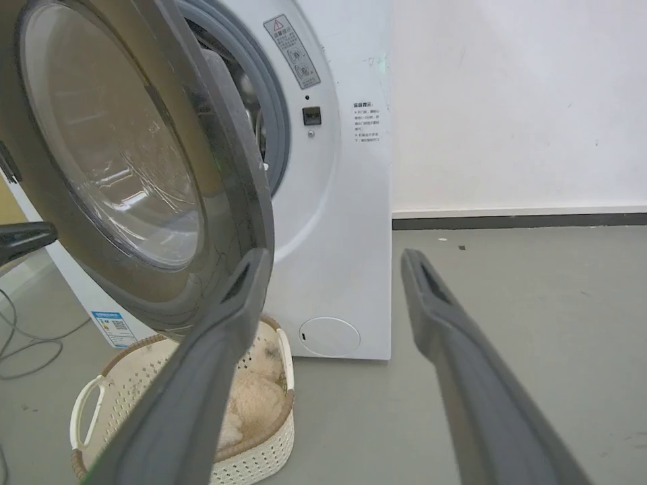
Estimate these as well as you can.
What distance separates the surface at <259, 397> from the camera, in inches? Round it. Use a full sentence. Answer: The z-distance from the camera to the surface at <259, 397> is 20 in.
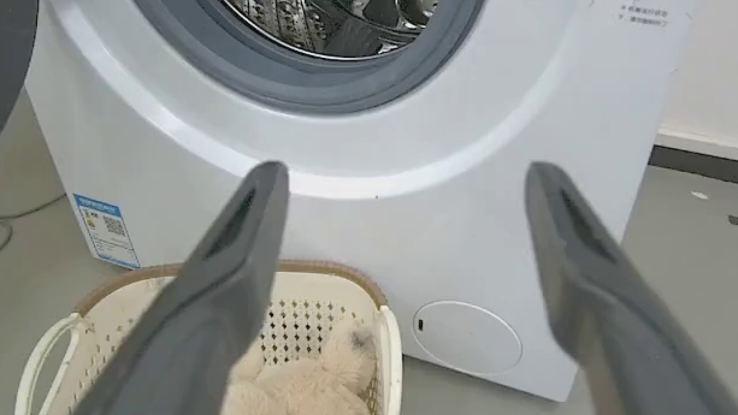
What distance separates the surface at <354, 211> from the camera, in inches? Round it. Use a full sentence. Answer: The z-distance from the camera to the surface at <354, 211> is 23 in.
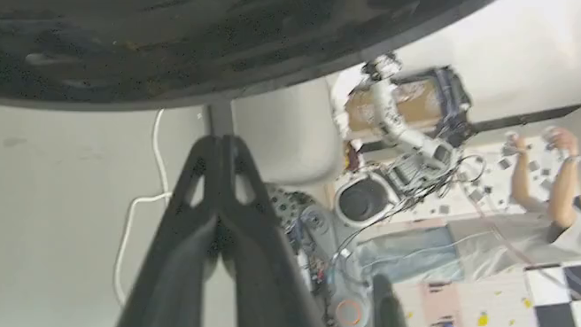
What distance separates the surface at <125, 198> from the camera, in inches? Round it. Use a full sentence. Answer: The z-distance from the camera to the surface at <125, 198> is 36 in.
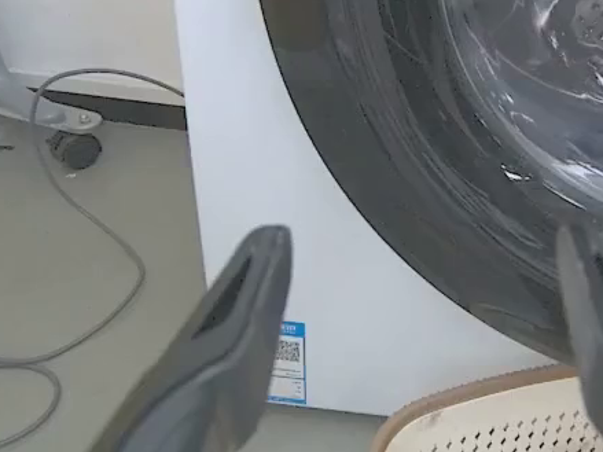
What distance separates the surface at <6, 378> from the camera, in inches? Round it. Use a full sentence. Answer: The z-distance from the camera to the surface at <6, 378> is 31 in.
